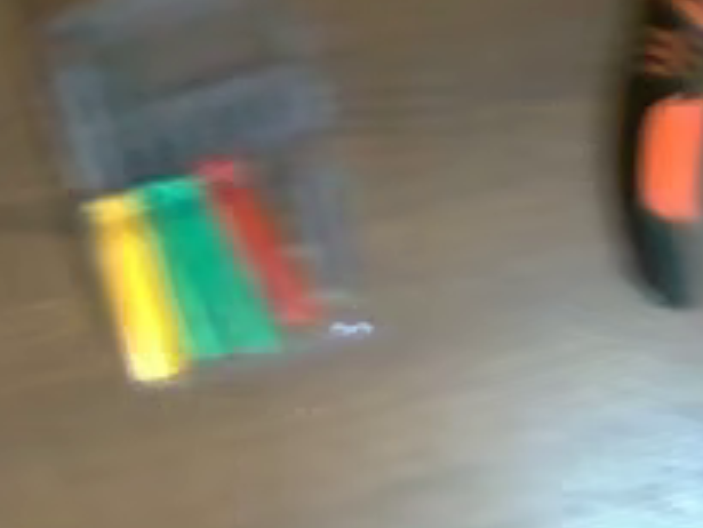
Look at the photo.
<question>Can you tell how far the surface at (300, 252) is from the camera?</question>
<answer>332 millimetres.</answer>
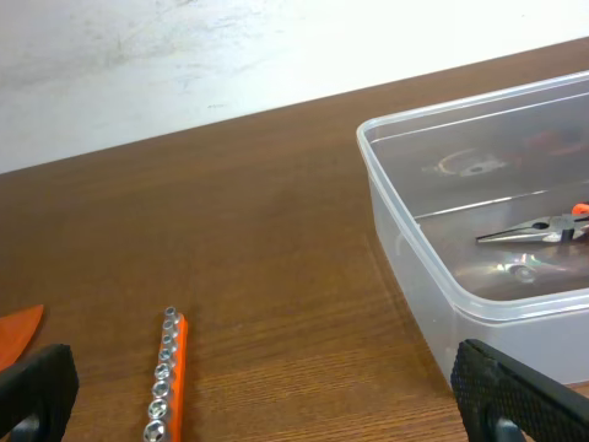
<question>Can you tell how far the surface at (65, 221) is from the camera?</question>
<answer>465 millimetres.</answer>
